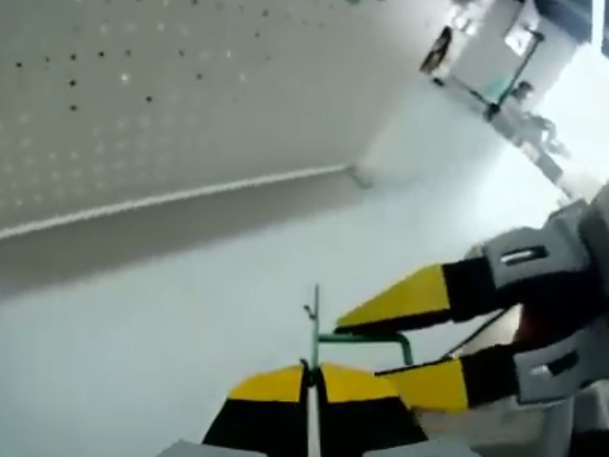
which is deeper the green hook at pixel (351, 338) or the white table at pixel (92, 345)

the white table

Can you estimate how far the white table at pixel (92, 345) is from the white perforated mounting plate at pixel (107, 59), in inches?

Just about 10.5 in.

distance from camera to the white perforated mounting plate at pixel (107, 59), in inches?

8.3 in, roughly.

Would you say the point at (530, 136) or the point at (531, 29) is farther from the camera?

The point at (530, 136) is the more distant one.

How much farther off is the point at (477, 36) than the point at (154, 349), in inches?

The gap is 136.5 in.

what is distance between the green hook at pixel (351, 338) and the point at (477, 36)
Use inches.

Around 211.9 in.

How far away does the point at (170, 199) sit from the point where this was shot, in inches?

About 15.8 in from the camera.

